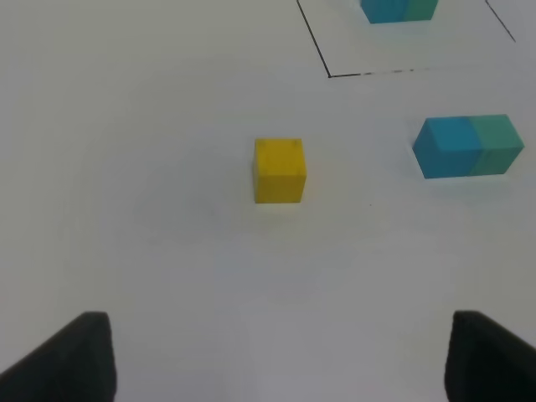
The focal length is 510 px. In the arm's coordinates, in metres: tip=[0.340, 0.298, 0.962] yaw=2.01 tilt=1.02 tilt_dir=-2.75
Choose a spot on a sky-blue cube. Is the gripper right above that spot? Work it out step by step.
Sky-blue cube: at (447, 146)
Where the gripper would land: below the picture
Gap right in the picture: about 0.169 m
Gap up in the picture: about 0.251 m
Picture right, in the arm's axes = (cos(yaw), sin(yaw)) = (cos(2.01), sin(2.01)) = (-0.425, 0.905)
Picture up, in the arm's axes = (-sin(yaw), cos(yaw)) = (-0.905, -0.425)
Move = gap right * picture right + gap up * picture up = 0.169 * (-0.425, 0.905) + 0.251 * (-0.905, -0.425) = (-0.299, 0.046) m
Goal = tip + move = (0.340, 0.298) + (-0.299, 0.046) = (0.041, 0.344) m
Distance to move = sqrt((-0.299)^2 + 0.046^2) = 0.303 m
Lined up (within 0.02 m)? 0.303 >= 0.02, so no
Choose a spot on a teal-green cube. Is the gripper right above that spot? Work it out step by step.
Teal-green cube: at (501, 141)
Where the gripper would land: below the picture
Gap right in the picture: about 0.219 m
Gap up in the picture: about 0.259 m
Picture right, in the arm's axes = (cos(yaw), sin(yaw)) = (cos(2.01), sin(2.01)) = (-0.425, 0.905)
Picture up, in the arm's axes = (-sin(yaw), cos(yaw)) = (-0.905, -0.425)
Move = gap right * picture right + gap up * picture up = 0.219 * (-0.425, 0.905) + 0.259 * (-0.905, -0.425) = (-0.327, 0.088) m
Goal = tip + move = (0.340, 0.298) + (-0.327, 0.088) = (0.013, 0.386) m
Distance to move = sqrt((-0.327)^2 + 0.088^2) = 0.339 m
Lined up (within 0.02 m)? 0.339 >= 0.02, so no
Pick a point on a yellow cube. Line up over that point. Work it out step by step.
Yellow cube: at (280, 171)
Where the gripper would land: below the picture
Gap right in the picture: about 0.021 m
Gap up in the picture: about 0.211 m
Picture right, in the arm's axes = (cos(yaw), sin(yaw)) = (cos(2.01), sin(2.01)) = (-0.425, 0.905)
Picture up, in the arm's axes = (-sin(yaw), cos(yaw)) = (-0.905, -0.425)
Move = gap right * picture right + gap up * picture up = 0.021 * (-0.425, 0.905) + 0.211 * (-0.905, -0.425) = (-0.200, -0.071) m
Goal = tip + move = (0.340, 0.298) + (-0.200, -0.071) = (0.140, 0.227) m
Distance to move = sqrt((-0.200)^2 + (-0.071)^2) = 0.212 m
Lined up already (within 0.02 m)? 0.212 >= 0.02, so no
